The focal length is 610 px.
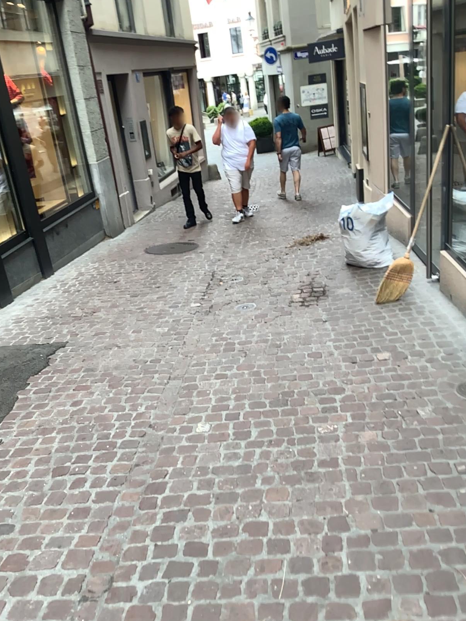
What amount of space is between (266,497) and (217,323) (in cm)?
234

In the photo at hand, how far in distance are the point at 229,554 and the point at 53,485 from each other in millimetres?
1039

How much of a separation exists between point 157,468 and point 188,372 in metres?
1.11

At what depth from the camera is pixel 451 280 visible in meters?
4.37

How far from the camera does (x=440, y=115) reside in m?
4.44

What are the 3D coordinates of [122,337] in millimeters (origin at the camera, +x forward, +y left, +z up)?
(4752, 857, -215)

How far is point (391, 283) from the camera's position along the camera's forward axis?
480cm

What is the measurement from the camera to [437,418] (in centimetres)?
304

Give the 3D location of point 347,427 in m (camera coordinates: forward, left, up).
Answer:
(3.07, -0.58, -0.59)

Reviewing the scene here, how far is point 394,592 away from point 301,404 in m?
1.44

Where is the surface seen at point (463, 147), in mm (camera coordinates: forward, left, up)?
(4469, -1672, 1183)

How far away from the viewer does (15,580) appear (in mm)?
2286

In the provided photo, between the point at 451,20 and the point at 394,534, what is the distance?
3.50 m

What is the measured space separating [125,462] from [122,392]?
833 millimetres

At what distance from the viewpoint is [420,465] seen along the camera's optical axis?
2671 millimetres

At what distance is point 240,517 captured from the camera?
8.15 ft

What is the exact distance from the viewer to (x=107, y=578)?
2.24 metres

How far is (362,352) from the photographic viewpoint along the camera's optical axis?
396cm
